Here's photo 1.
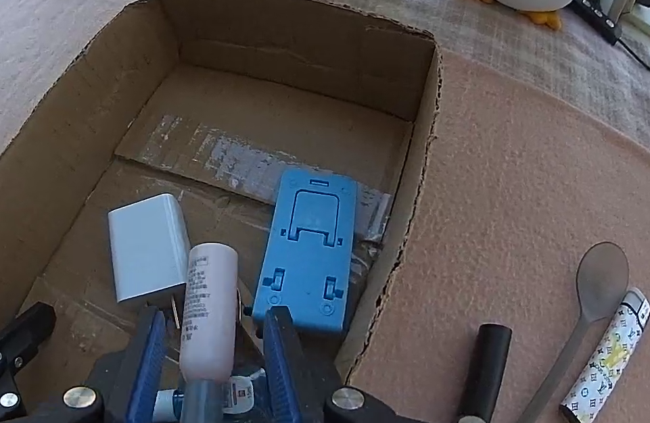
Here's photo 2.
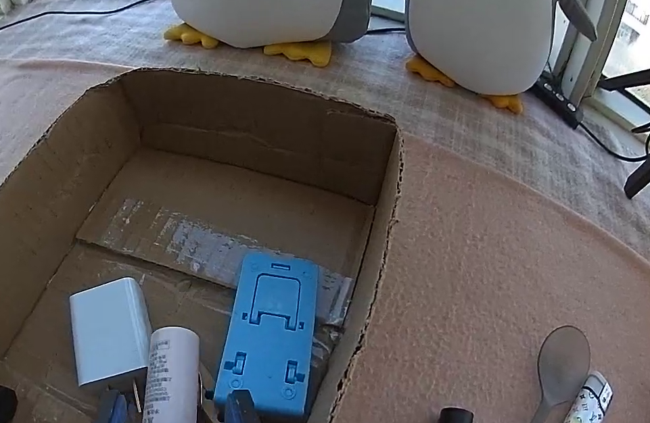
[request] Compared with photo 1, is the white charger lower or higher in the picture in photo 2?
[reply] lower
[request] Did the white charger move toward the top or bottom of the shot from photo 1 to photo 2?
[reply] bottom
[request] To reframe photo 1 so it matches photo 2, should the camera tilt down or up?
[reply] up
